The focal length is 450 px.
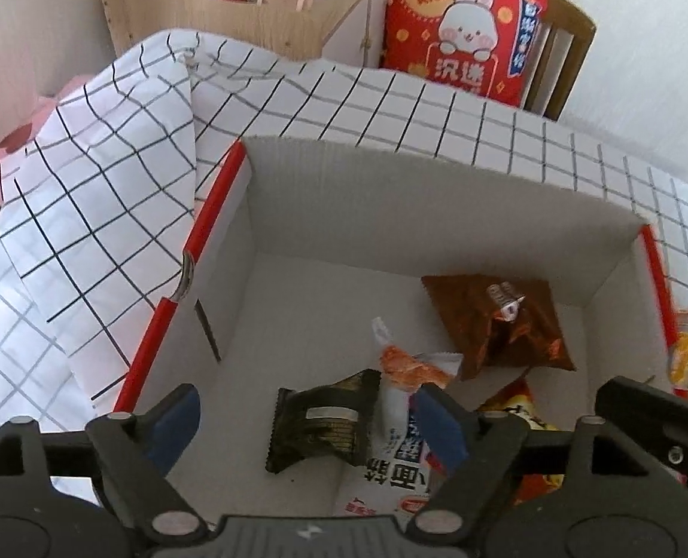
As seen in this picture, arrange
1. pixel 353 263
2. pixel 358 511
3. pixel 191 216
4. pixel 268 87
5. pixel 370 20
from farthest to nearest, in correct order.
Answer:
pixel 370 20
pixel 268 87
pixel 191 216
pixel 353 263
pixel 358 511

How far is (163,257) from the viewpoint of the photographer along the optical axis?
13.11 inches

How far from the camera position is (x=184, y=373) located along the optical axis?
221mm

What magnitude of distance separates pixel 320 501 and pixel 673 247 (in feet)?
1.397

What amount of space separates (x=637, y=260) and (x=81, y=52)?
0.696 m

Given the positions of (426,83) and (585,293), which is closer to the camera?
(585,293)

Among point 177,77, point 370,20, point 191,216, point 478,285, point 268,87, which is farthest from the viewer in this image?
point 370,20

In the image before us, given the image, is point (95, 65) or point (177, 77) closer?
point (177, 77)

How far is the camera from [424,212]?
0.286 meters

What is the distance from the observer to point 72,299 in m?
0.301

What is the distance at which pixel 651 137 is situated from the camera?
0.970 metres

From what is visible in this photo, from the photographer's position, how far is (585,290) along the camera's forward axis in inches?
12.14

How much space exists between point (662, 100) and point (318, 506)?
1.220m

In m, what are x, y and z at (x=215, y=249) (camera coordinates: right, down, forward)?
(-0.068, -0.016, 0.232)

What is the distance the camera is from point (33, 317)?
28.6 centimetres

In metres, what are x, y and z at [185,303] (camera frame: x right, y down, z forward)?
(-0.076, 0.012, 0.206)

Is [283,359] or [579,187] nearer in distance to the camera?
[283,359]

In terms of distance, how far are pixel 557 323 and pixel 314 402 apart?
0.536 ft

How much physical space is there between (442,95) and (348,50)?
25.9 centimetres

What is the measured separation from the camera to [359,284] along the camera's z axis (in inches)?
12.82

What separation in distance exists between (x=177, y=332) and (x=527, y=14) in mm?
958

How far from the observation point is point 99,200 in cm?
34.3

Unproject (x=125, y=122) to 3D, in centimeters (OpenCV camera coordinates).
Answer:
(-21.3, -15.7, 38.6)
